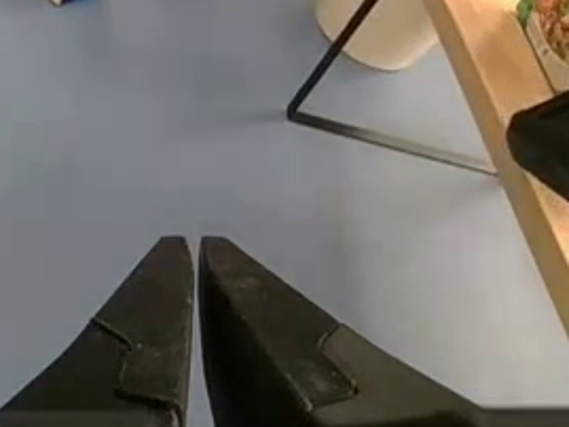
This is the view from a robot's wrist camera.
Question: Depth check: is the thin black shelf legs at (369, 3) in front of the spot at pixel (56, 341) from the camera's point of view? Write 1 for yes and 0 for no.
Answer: 0

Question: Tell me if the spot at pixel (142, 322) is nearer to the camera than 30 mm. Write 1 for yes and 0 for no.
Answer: 0

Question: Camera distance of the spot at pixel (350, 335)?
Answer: ~8 cm.

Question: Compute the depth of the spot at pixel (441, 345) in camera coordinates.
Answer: ~43 cm.

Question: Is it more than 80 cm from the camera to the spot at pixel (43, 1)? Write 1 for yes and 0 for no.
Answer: 0

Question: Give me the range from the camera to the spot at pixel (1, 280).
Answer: ~31 cm.

